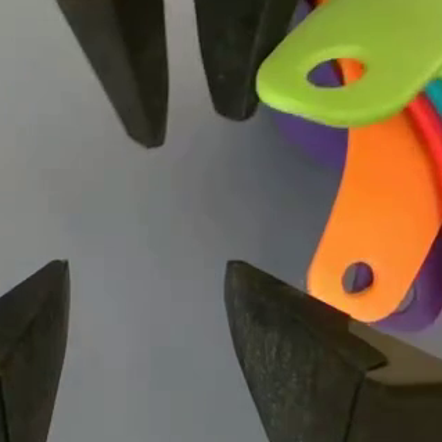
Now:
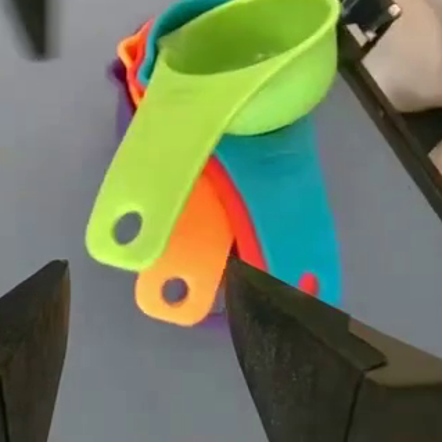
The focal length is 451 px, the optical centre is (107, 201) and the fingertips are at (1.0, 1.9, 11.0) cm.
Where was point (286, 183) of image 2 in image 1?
out of view
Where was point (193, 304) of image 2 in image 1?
[378, 296]
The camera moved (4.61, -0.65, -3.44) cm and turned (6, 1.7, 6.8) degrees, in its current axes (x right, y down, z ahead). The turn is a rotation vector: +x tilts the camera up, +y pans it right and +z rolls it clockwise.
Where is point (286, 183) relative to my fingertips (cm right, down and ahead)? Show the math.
Match in image 1: out of view, so can't triangulate
Depth by eye ≈ 17.0 cm
Right of the camera = (x - centre x) · depth / focal length = (286 - 107) · 17.0 / 451 = 6.7 cm
Down from the camera = (y - centre y) · depth / focal length = (183 - 201) · 17.0 / 451 = -0.7 cm
From the fingertips = (right, down, depth) - fingertips = (6.7, -0.7, 17.0) - (1.0, 1.9, 11.0) = (5.7, -2.6, 6.0) cm
Between the fingers? no
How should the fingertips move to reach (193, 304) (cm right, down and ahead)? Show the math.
Match in image 1: (378, 296)
Lens distortion: small
With the camera's turn undone = (378, 296) rotated by (-6, -1.7, -6.8) degrees = (378, 312)
Disparity in x = 378 - 193 = 185 px
Pixels from centre = 378 - 107 = 271 px
Depth = (focal length · move right - pixels from centre · move ahead) / disparity = (451 · 4.61 - 271 · (-3.44)) / 185 = (2079.11 - (-932.24)) / 185 = 3011.35 / 185 = 16.3 cm
Right of the camera = (x - centre x) · depth / focal length = (193 - 107) · 16.3 / 451 = 3.1 cm
Down from the camera = (y - centre y) · depth / focal length = (304 - 201) · 16.3 / 451 = 3.7 cm
From the fingertips = (right, down, depth) - fingertips = (3.1, 3.7, 16.3) - (1.0, 1.9, 11.0) = (2.1, 1.8, 5.3) cm
Between the fingers? no
